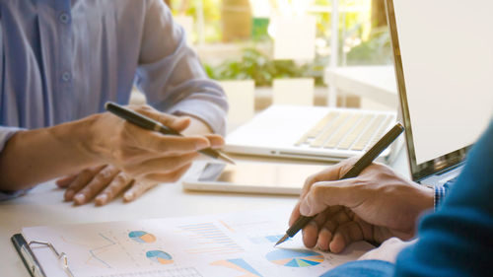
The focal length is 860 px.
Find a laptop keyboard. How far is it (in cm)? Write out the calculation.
Location: (347, 130)
Opposite edges: (295, 144), (394, 120)
Size in pixels = √((394 − 295)² + (144 − 120)²) = 102 px
True size ≈ 14.8 cm
Distance = focal length × true size ÷ size in pixels = 860 × 14.8 ÷ 102 = 124.8 cm
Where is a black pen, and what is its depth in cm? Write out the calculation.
Location: (157, 127)
Opposite edges: (105, 104), (234, 162)
Size in pixels = √((234 − 105)² + (162 − 104)²) = 141 px
True size ≈ 15.5 cm
Distance = focal length × true size ÷ size in pixels = 860 × 15.5 ÷ 141 = 94.5 cm
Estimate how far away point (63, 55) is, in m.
1.16
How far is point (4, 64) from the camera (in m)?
1.12
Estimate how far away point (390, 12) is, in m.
0.82
